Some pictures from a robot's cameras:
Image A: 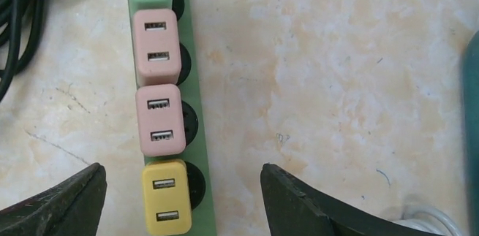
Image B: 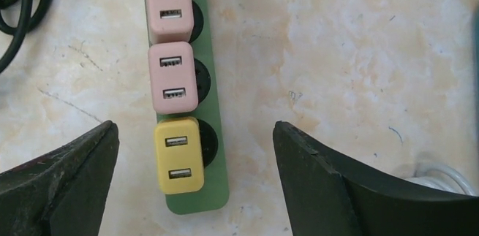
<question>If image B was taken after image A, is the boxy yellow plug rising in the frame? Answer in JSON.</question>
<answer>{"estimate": "yes"}</answer>
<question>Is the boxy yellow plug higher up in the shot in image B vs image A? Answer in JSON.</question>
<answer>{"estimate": "yes"}</answer>
